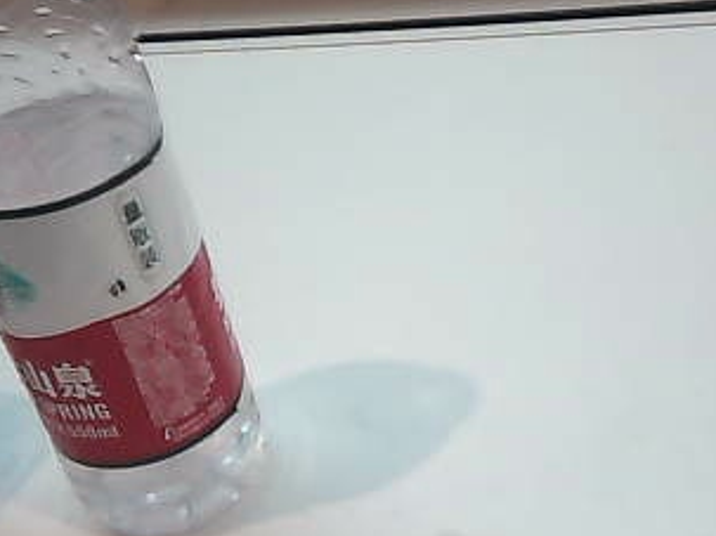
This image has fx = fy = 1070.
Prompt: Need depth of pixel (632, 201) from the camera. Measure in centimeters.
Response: about 45.3 cm

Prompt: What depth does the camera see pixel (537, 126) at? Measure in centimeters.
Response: about 52.2 cm

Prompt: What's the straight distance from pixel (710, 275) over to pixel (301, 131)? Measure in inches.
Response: about 9.5 in

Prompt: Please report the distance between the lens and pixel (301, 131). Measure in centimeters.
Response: about 56.3 cm

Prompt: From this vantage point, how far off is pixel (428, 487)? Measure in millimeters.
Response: about 341 mm

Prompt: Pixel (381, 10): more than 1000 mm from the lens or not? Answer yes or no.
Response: no

